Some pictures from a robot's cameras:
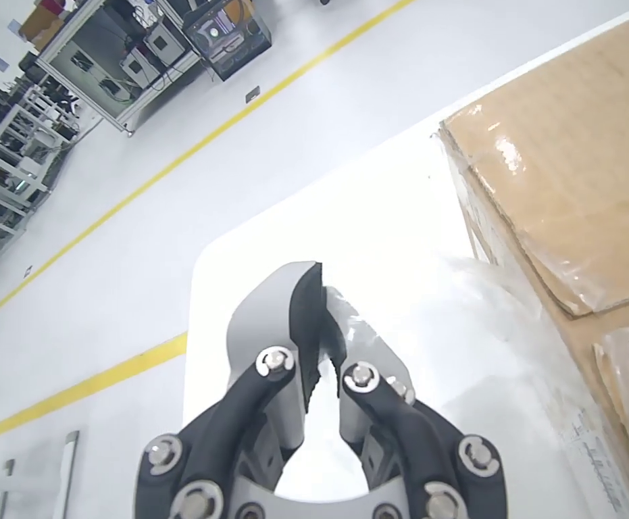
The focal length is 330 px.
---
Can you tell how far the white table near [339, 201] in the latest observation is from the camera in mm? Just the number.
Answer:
433
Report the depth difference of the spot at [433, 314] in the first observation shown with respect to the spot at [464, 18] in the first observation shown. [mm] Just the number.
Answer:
-1239
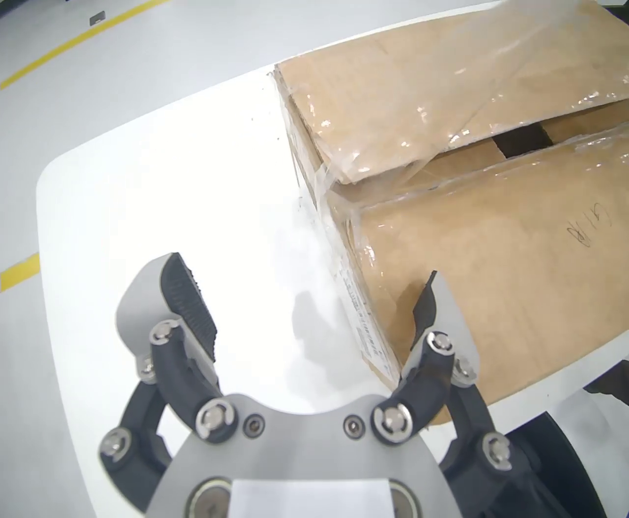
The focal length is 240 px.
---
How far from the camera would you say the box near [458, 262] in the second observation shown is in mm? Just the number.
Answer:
135
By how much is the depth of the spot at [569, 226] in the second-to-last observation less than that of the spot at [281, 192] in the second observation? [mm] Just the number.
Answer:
208
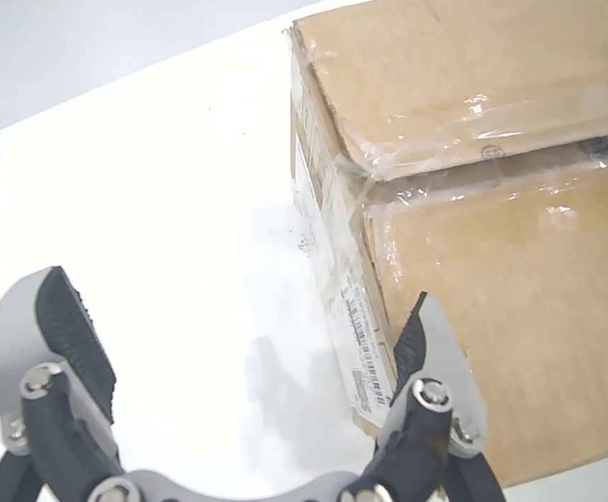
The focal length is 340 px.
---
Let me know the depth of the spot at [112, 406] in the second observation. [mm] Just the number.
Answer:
275
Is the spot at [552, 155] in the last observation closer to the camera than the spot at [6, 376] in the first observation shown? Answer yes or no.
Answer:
Yes.
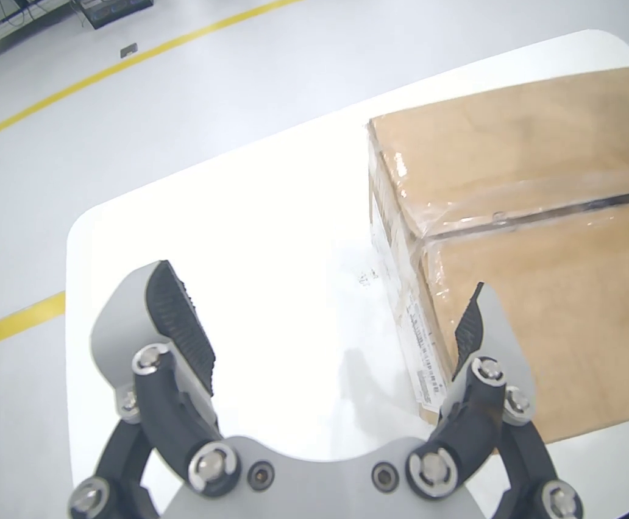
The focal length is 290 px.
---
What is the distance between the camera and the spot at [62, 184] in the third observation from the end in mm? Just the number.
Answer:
352
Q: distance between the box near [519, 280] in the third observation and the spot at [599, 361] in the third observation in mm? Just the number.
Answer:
45
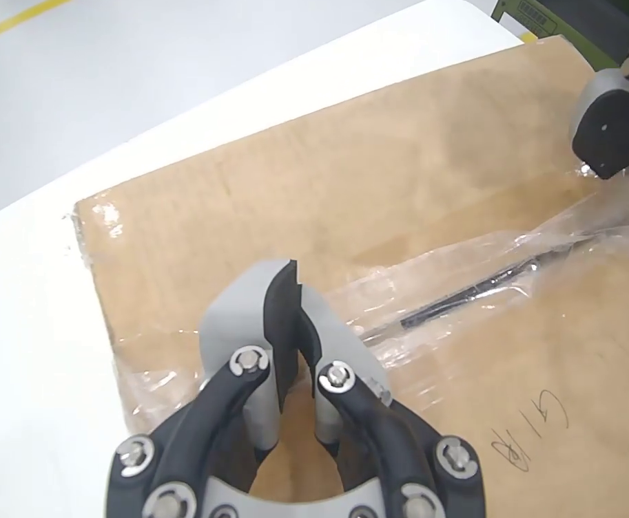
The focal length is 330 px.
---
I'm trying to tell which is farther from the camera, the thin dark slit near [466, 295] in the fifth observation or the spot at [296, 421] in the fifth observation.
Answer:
thin dark slit near [466, 295] in the fifth observation
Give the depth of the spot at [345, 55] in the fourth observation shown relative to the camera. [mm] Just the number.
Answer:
1527
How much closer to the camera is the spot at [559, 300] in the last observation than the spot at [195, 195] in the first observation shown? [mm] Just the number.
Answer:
1871
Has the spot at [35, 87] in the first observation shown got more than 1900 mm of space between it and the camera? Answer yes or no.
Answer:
Yes.
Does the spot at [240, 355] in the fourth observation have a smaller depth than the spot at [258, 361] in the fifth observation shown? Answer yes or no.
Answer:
No.
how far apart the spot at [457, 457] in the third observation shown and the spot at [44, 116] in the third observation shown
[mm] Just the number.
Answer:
512
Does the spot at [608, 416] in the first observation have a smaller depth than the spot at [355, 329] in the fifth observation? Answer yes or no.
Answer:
Yes.
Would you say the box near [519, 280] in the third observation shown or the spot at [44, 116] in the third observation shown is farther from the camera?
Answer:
spot at [44, 116] in the third observation shown
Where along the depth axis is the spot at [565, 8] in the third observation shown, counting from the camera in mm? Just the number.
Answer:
217
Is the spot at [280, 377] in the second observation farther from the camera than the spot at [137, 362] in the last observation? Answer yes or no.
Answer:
Yes.
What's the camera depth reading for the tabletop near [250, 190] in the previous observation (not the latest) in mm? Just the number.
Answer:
449
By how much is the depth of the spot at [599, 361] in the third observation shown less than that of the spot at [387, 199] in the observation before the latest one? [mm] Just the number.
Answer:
77
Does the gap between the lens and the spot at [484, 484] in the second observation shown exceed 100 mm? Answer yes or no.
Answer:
No.
